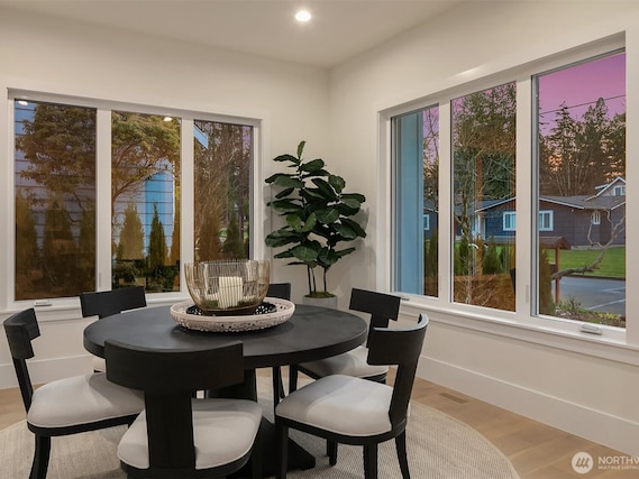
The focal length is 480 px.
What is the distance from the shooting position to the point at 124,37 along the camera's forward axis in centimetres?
403

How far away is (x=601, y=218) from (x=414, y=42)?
6.82 feet

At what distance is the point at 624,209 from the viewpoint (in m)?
2.68

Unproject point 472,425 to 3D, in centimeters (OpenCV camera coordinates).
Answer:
(93, 114, 293)

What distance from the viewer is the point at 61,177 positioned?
389cm

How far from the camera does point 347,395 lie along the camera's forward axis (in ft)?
6.65

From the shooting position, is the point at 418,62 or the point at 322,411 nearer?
the point at 322,411

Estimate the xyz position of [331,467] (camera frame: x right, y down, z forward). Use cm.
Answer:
(6, 113, 238)

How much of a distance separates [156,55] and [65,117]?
93cm

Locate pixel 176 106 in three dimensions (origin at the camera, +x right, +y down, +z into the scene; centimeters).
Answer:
(-127, -119, 424)

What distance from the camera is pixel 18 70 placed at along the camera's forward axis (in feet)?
11.9

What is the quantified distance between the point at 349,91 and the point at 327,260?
1.74 metres

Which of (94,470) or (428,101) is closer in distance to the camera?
(94,470)

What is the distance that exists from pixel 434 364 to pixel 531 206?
144cm

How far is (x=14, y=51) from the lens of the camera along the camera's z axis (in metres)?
3.62

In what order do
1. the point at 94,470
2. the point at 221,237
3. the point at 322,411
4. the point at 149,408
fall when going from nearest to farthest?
the point at 149,408, the point at 322,411, the point at 94,470, the point at 221,237

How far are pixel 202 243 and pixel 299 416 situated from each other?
9.31ft

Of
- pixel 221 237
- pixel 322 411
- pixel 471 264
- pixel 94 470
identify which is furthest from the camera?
pixel 221 237

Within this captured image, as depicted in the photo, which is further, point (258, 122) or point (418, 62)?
point (258, 122)

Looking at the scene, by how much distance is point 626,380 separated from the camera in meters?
2.59

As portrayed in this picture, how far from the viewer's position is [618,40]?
2.65 metres

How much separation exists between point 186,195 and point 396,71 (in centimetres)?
218

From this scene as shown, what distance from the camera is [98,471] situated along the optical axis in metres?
2.33
